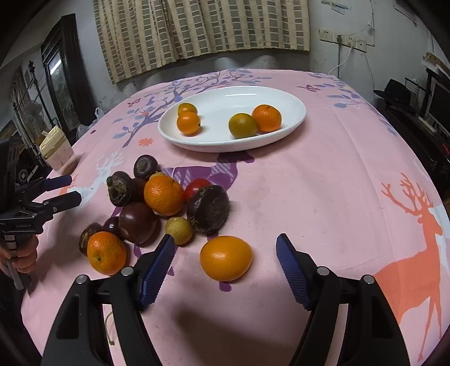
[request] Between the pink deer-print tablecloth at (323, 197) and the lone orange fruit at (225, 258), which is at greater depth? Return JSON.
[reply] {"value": "pink deer-print tablecloth"}
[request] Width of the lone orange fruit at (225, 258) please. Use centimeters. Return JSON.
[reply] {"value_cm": 3.9}
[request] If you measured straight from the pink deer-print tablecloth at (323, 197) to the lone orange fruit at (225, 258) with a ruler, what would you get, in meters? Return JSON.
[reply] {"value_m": 0.117}
